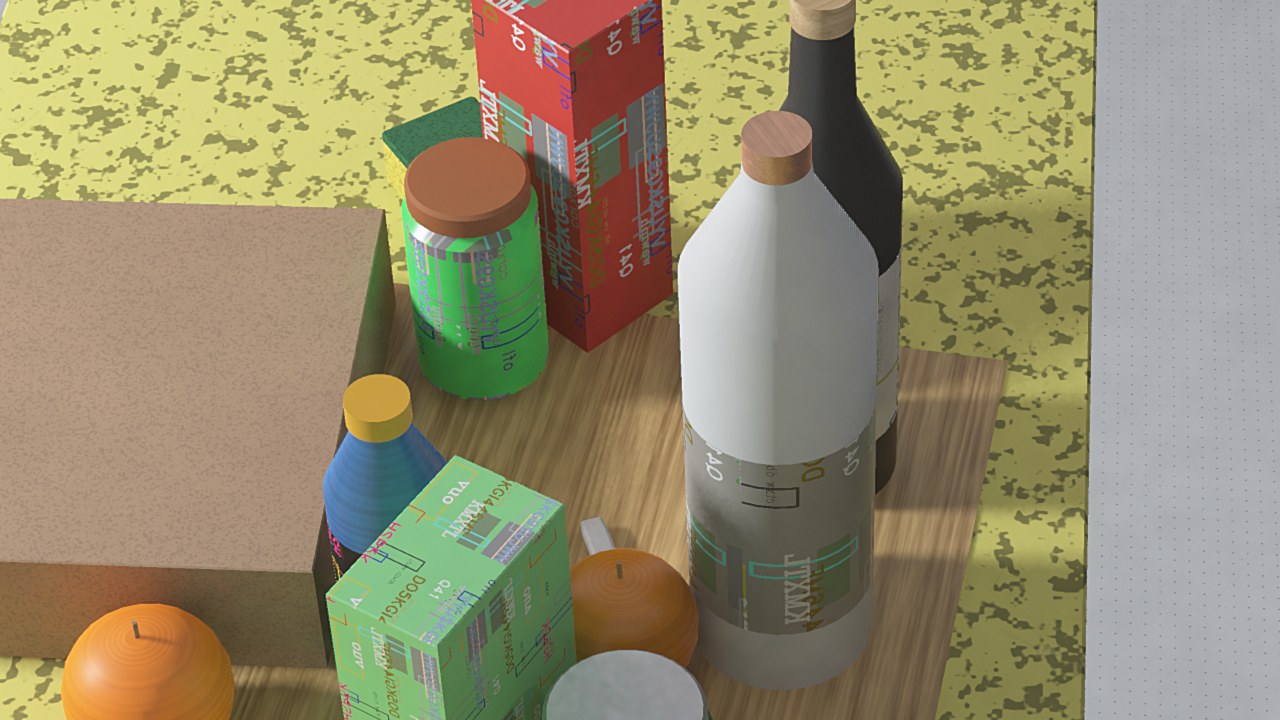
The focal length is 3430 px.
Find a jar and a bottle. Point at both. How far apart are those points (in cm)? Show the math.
Jar: pixel (475, 268), depth ≈ 170.6 cm
Bottle: pixel (779, 418), depth ≈ 150.4 cm
Difference across the image ≈ 16.0 cm
Depth difference = 170.6 - 150.4 = 20.2 cm
Straight-line distance = √(difference across the image² + depth difference²) = √(16.0² + 20.2²) = 25.8 cm
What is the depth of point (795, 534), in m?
1.557
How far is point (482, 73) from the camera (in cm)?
173.0
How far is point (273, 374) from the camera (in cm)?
169.8
